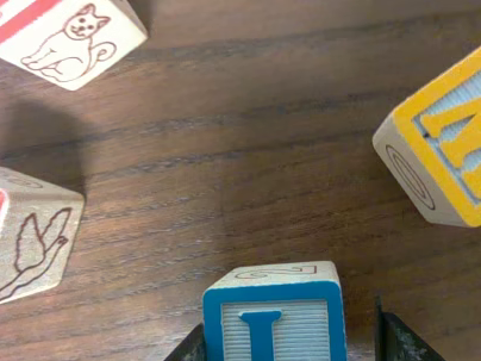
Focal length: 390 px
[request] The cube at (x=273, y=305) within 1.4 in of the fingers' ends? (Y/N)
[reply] Y
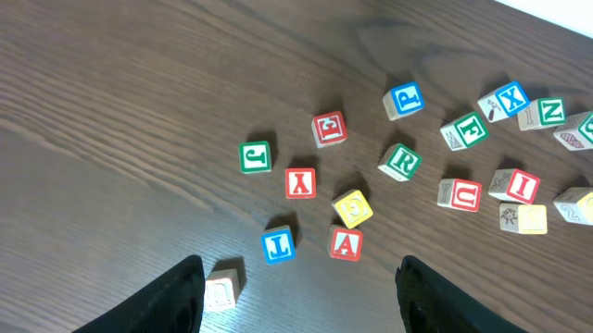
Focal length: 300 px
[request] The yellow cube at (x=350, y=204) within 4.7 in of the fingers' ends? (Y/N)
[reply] N
